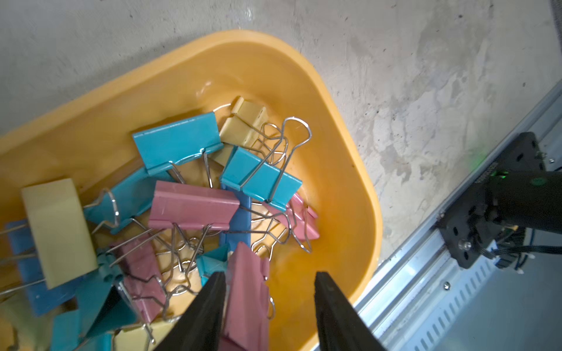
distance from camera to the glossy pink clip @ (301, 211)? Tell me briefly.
0.168 m from the camera.
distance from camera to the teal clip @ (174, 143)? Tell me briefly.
0.129 m from the camera.
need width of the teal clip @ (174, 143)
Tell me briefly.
0.026 m
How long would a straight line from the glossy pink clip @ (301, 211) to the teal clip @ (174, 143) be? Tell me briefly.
Somewhere around 0.109 m.
